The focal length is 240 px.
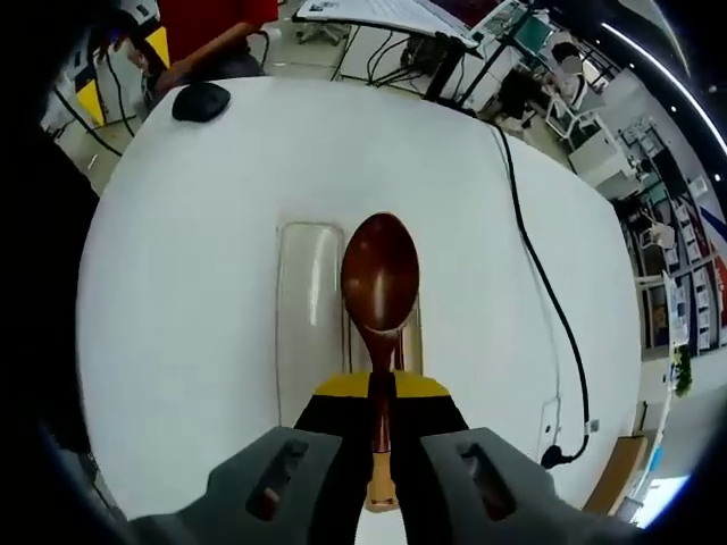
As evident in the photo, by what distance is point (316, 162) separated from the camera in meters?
0.221

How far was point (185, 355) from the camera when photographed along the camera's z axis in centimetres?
13.5

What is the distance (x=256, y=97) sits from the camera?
23.4cm

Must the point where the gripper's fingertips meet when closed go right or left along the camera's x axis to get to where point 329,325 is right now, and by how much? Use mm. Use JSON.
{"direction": "left", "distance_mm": 46}

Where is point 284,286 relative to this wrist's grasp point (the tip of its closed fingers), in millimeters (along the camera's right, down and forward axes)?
(-82, -39, 48)

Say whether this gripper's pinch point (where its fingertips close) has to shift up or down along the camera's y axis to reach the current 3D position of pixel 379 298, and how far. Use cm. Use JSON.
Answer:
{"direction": "up", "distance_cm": 3.8}

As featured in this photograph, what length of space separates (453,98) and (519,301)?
181.0cm

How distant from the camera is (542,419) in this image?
0.638 feet

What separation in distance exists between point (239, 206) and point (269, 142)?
84mm

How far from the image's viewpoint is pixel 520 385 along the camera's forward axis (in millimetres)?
201

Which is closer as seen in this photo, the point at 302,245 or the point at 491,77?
the point at 302,245

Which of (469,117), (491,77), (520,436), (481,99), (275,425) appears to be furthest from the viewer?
(481,99)

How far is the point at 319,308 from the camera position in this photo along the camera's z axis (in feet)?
0.581

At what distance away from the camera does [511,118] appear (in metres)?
1.584

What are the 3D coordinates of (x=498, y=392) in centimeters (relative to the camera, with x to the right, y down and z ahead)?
(12.1, 12.7, 19.3)

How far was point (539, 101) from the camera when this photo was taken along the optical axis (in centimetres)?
124.1

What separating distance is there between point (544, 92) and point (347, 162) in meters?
2.053

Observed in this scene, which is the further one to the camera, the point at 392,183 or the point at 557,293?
the point at 557,293

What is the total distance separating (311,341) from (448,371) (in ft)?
0.386

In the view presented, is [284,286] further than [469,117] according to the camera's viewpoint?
No

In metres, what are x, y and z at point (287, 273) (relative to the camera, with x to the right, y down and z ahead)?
(-0.069, 0.006, 0.179)

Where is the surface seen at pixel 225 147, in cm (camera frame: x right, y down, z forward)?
(-16.4, -12.8, 20.0)

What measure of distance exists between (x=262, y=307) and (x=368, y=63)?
191.9cm

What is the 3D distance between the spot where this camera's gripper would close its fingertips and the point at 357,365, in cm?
5.1

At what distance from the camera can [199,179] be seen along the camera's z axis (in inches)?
7.15

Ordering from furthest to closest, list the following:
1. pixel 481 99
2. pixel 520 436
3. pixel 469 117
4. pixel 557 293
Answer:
pixel 481 99, pixel 469 117, pixel 557 293, pixel 520 436

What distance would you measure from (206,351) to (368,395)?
0.143 m
